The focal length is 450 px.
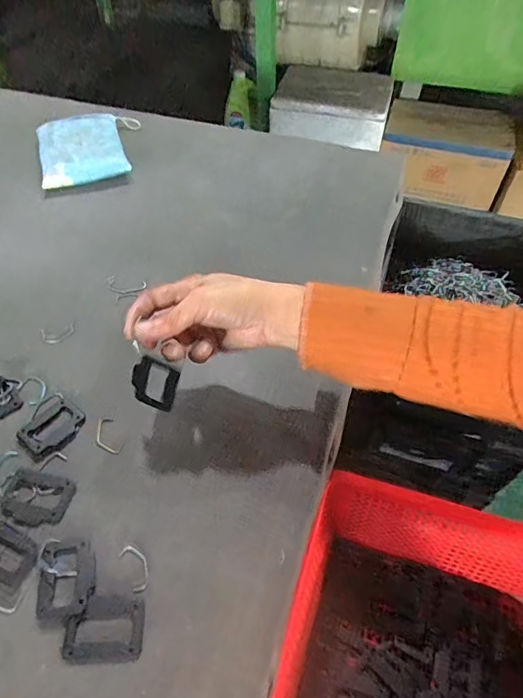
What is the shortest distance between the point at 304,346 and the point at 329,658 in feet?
0.906

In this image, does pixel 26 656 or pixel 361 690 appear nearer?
pixel 26 656

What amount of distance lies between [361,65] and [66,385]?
173.6cm

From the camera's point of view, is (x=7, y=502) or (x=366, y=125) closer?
(x=7, y=502)

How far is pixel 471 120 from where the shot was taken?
5.400 feet

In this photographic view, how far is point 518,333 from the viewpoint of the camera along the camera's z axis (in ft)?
1.009

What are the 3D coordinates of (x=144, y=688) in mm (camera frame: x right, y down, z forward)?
(-74, 214, 287)

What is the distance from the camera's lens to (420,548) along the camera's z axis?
1.413 ft

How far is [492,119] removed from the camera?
1.576 m

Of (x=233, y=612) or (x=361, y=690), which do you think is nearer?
(x=233, y=612)

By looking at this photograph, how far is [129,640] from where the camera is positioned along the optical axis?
11.94 inches

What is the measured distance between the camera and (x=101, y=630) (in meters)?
0.307

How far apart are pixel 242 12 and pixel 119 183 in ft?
4.407

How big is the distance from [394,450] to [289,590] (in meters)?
0.388

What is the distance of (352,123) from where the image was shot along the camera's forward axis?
1499 mm

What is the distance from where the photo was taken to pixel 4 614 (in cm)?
31.4

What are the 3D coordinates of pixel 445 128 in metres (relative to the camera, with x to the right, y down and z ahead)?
(0.650, -0.779, 1.610)

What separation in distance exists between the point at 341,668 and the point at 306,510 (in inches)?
6.09

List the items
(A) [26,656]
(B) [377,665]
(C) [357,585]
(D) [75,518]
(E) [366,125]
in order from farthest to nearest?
(E) [366,125] → (C) [357,585] → (B) [377,665] → (D) [75,518] → (A) [26,656]

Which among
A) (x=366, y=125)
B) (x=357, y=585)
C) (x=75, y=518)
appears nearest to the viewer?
(x=75, y=518)

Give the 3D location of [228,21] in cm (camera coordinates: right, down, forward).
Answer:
(-12.3, -120.9, 167.9)

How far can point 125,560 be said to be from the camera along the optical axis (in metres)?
0.334

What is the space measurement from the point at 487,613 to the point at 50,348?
0.484 m
